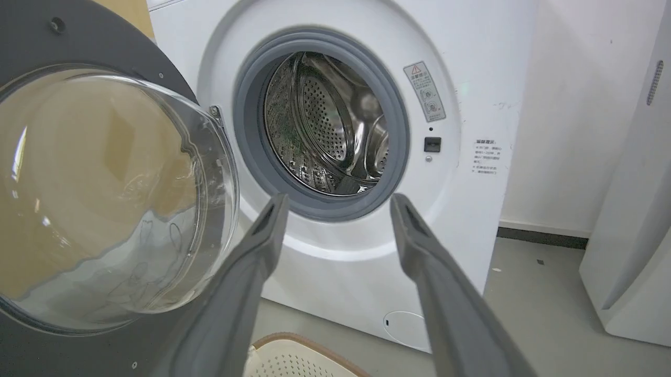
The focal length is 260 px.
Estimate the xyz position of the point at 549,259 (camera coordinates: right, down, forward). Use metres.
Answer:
(0.659, 0.229, 0.772)

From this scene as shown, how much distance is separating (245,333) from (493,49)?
34.4 cm

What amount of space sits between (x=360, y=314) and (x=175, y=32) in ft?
2.183

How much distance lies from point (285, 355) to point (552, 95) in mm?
887

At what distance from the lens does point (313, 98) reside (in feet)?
2.673

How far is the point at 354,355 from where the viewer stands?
0.573 meters

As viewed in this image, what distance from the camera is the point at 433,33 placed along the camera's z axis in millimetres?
294

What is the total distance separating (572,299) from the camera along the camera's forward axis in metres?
0.641

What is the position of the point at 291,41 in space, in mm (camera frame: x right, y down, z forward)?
(-64, -217, 384)

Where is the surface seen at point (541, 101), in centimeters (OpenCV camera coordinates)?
(55.3, -22.6, 67.5)

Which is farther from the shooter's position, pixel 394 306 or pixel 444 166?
pixel 394 306

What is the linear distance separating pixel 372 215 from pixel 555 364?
20.06 inches

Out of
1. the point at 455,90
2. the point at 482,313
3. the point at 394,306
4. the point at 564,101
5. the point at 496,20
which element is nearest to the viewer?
the point at 482,313

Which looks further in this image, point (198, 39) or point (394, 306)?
point (394, 306)

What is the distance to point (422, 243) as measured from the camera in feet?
0.267

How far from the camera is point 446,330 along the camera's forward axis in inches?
2.40

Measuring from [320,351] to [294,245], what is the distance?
0.208m

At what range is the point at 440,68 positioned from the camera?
319 millimetres

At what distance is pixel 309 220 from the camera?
1.742 feet

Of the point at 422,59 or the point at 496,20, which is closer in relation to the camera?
the point at 496,20

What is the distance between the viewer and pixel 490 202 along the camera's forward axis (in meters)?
0.348

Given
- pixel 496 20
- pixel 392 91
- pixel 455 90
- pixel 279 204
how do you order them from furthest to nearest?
pixel 392 91
pixel 455 90
pixel 496 20
pixel 279 204

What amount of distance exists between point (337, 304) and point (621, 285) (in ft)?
1.988
